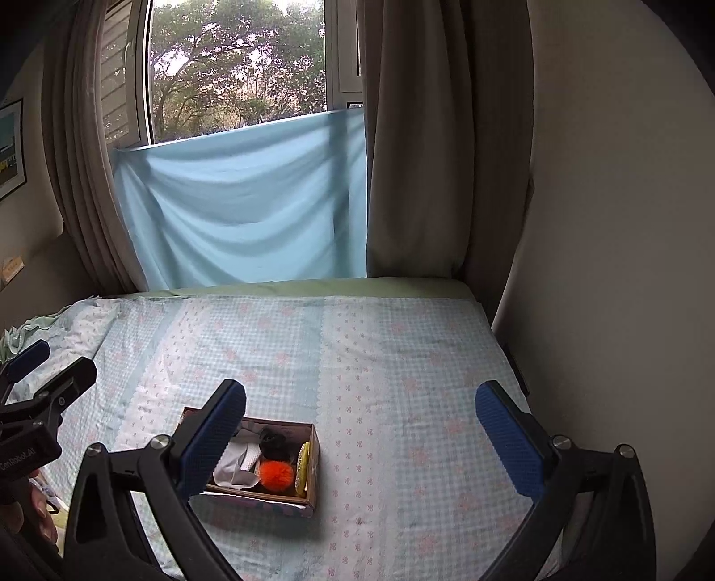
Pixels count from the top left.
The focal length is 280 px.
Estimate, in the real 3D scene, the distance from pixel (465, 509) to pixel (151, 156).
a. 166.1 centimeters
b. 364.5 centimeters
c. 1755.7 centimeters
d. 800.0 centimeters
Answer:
a
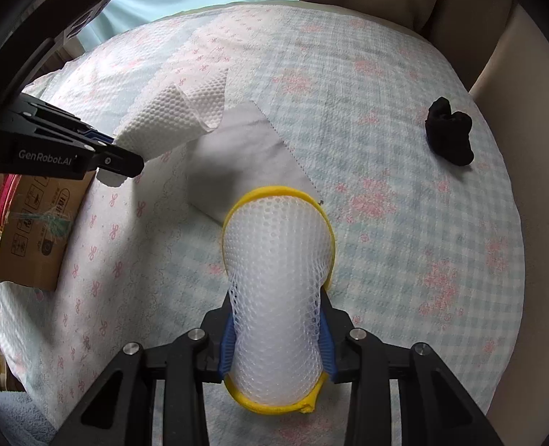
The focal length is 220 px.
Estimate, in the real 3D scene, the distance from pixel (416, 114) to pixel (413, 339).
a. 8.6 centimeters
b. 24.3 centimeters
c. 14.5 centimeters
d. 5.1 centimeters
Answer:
b
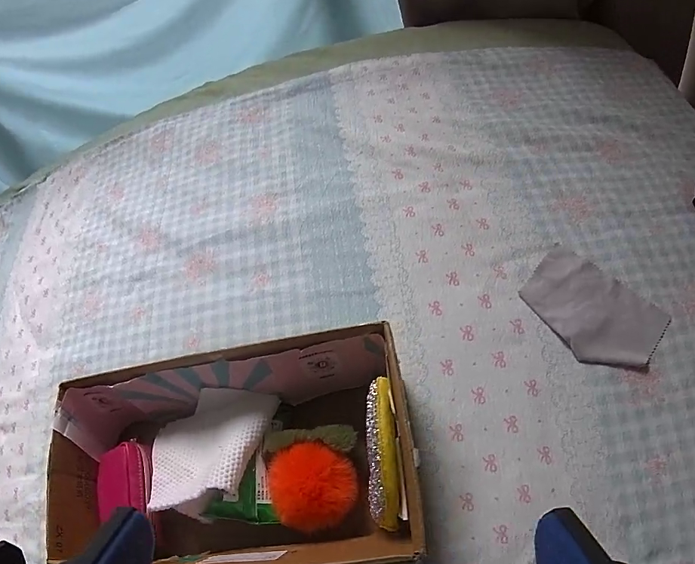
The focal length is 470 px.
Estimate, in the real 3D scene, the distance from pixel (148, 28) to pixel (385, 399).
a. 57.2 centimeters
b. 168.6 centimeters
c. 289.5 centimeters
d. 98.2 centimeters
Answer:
d
